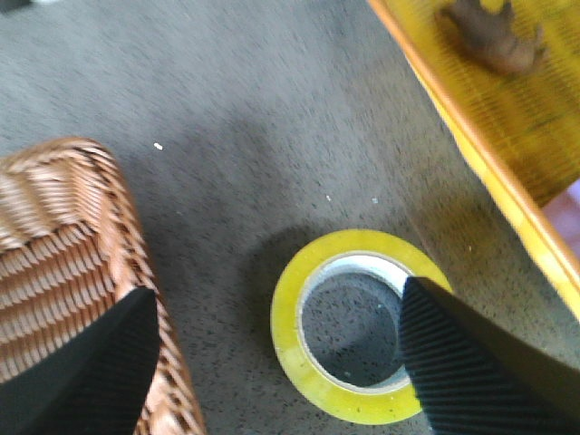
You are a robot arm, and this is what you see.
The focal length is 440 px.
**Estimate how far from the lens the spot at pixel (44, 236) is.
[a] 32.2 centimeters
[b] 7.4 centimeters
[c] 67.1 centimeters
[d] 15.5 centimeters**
[a] 32.2 centimeters

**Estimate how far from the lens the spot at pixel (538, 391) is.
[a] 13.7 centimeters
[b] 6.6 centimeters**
[b] 6.6 centimeters

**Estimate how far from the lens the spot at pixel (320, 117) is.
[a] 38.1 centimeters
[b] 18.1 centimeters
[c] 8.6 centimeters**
[a] 38.1 centimeters

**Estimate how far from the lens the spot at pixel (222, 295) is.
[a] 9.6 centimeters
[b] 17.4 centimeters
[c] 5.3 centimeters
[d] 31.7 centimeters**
[d] 31.7 centimeters

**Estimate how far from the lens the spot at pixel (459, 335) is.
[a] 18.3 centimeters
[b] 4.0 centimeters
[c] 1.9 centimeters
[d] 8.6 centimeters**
[d] 8.6 centimeters

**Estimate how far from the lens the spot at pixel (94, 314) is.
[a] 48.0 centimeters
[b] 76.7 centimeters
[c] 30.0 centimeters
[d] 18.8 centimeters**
[c] 30.0 centimeters

